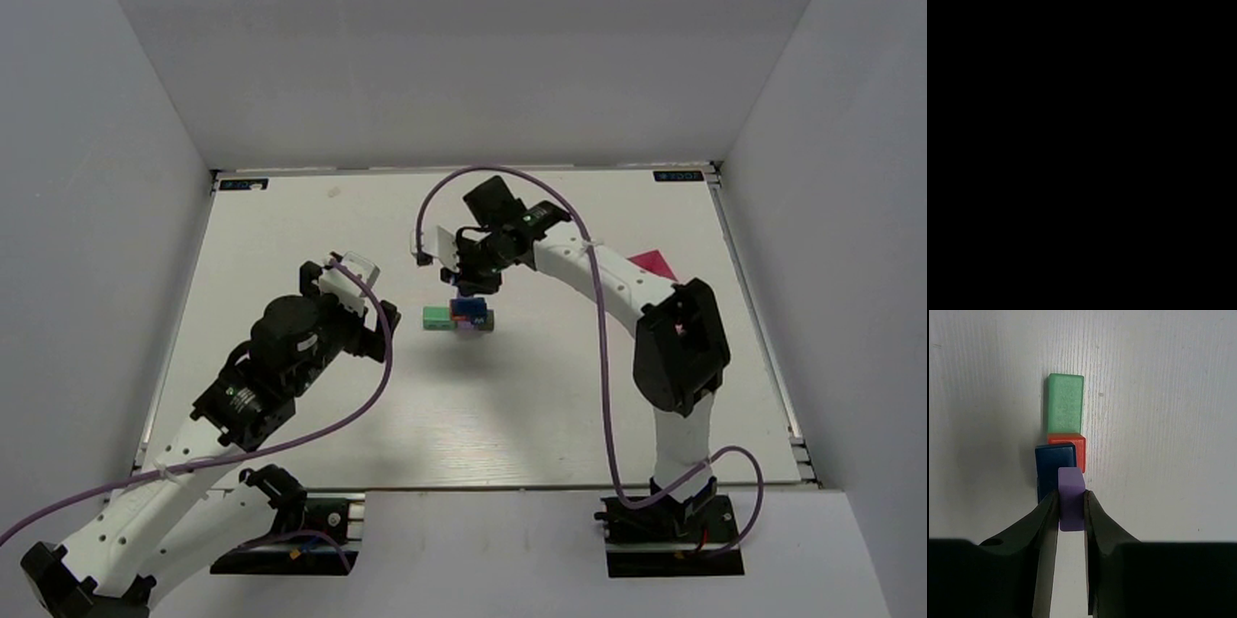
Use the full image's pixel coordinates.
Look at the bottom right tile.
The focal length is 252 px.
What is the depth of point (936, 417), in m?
0.230
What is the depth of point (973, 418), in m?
0.236
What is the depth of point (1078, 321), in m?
0.231
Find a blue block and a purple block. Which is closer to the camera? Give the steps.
Blue block: at (1052, 471), depth ≈ 18.7 cm
Purple block: at (1071, 499), depth ≈ 13.9 cm
Comparison: 13.9 < 18.7
Answer: purple block
